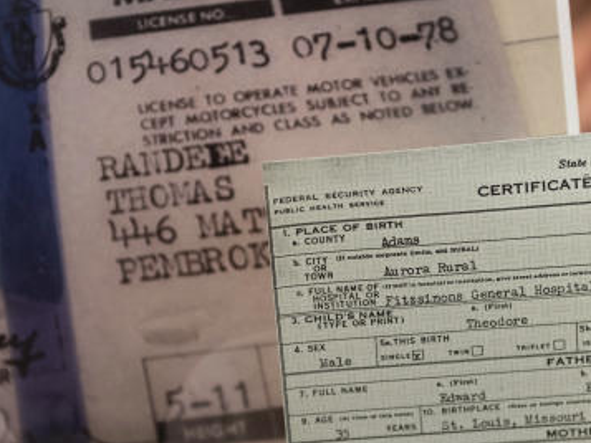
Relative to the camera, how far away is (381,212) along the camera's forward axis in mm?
461

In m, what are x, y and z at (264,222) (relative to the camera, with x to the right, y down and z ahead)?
(-0.01, 0.00, 0.53)

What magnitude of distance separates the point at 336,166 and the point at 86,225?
137 mm

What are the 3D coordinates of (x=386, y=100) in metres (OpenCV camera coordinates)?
(0.04, -0.05, 0.51)

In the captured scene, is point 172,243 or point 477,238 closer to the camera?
point 477,238

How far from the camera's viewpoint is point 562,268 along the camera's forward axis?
449 millimetres

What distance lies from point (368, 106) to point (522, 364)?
136 millimetres

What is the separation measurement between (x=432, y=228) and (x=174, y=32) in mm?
154

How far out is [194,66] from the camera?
53 centimetres

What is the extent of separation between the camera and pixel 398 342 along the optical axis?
46 centimetres

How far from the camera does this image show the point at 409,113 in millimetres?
512

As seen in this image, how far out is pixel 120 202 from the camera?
0.54 metres

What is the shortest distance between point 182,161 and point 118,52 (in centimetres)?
6

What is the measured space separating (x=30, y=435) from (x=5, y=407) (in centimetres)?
2

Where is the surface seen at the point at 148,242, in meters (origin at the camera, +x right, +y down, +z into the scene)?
(-0.07, 0.01, 0.54)

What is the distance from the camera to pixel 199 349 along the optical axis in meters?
0.55

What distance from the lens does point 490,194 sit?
45cm

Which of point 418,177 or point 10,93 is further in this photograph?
point 10,93

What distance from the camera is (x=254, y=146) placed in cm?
53

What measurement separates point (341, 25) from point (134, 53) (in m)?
0.09

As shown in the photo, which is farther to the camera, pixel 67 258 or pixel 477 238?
pixel 67 258
